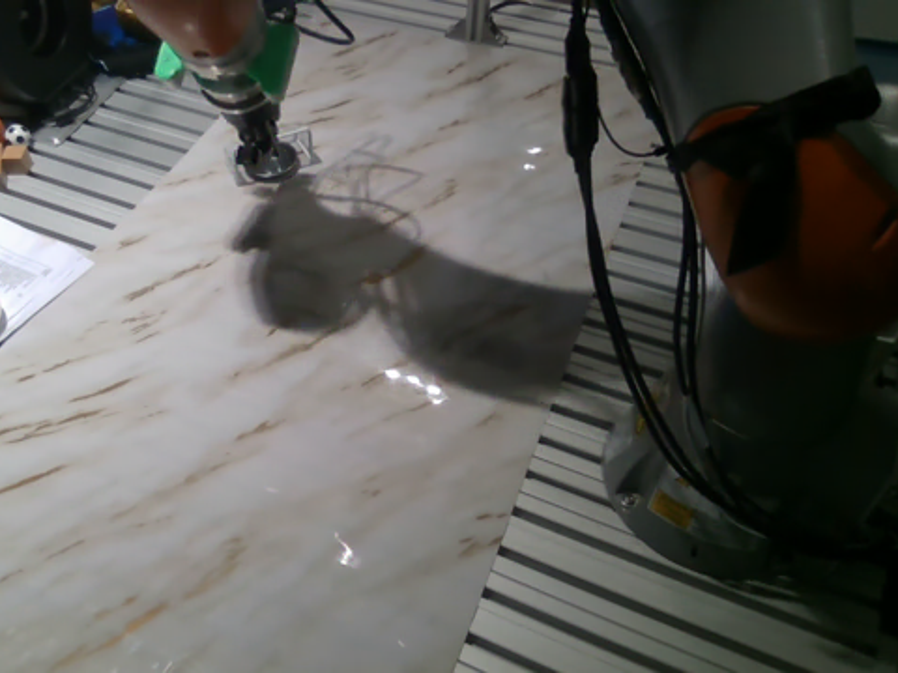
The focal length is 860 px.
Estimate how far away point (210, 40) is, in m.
0.790
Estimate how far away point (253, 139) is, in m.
1.018
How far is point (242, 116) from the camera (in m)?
0.974
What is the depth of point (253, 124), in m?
0.992
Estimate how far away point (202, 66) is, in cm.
84.9
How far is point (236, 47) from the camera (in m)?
0.826
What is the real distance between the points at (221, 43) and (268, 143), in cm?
26.7
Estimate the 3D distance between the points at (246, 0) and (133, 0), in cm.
9.8
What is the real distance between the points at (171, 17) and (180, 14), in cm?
1.1
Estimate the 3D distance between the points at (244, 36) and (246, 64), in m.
0.049
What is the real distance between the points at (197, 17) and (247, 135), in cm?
27.2
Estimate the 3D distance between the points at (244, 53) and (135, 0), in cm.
13.4
